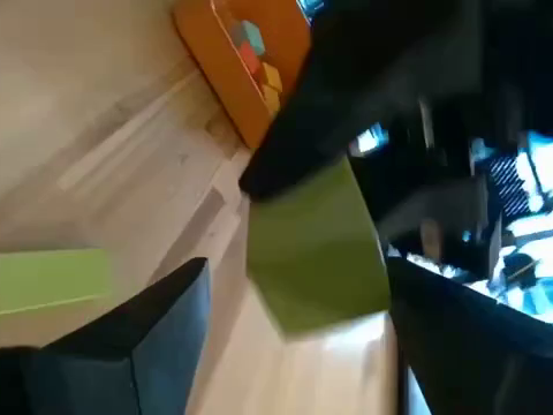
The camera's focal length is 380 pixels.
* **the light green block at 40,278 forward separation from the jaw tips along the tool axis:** 7.6 cm.
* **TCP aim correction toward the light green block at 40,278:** Left by 13.0 cm / down by 4.8 cm.
